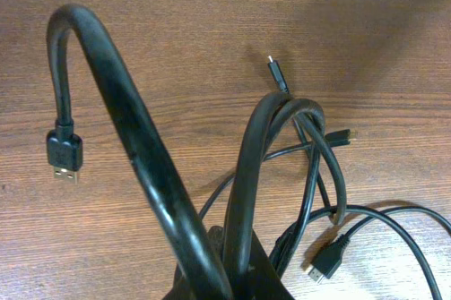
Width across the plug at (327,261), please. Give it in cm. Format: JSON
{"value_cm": 2.1}
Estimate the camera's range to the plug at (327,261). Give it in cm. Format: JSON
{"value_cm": 27.9}
